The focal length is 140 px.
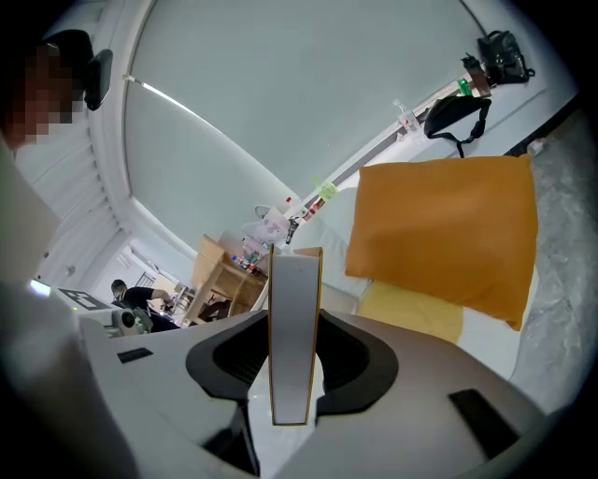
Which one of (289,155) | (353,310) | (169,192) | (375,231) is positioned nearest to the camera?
(375,231)

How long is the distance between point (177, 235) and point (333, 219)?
218.1 centimetres

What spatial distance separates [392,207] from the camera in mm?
342

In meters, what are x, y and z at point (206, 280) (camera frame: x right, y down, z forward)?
(-0.800, 0.361, 1.107)

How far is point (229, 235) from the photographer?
1484 millimetres

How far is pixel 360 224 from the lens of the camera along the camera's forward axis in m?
0.435

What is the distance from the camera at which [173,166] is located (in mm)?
975

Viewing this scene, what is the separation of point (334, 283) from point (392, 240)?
11.30 inches

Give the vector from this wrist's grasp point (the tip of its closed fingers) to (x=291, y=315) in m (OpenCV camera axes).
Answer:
(0.003, -0.004, -0.021)

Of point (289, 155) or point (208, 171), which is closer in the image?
point (289, 155)

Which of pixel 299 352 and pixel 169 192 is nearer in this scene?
pixel 299 352

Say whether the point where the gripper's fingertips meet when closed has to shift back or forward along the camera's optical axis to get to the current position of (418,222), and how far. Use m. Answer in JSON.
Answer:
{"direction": "forward", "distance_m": 0.172}

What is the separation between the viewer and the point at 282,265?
87 millimetres

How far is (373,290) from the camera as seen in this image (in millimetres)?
451

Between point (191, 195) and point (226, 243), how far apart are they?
0.669 m

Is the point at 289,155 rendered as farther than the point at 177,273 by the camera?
No

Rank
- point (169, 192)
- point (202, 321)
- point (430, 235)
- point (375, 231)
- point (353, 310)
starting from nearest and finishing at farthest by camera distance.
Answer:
1. point (430, 235)
2. point (375, 231)
3. point (353, 310)
4. point (202, 321)
5. point (169, 192)

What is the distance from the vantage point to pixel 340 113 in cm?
57.6

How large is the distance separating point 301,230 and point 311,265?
0.535 meters

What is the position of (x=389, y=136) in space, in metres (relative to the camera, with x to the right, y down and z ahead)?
(0.528, -0.596, 0.632)

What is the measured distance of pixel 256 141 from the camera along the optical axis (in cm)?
75.0

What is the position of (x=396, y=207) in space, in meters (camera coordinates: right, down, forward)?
(0.265, -0.086, 0.332)

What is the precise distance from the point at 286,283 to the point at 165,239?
2499 millimetres

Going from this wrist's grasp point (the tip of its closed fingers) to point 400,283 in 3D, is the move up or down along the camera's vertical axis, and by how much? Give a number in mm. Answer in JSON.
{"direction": "down", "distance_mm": 69}

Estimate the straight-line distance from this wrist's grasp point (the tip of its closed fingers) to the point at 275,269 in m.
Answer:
0.040

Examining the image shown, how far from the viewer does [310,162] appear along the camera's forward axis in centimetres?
78.8

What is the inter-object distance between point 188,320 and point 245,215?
1.065 meters
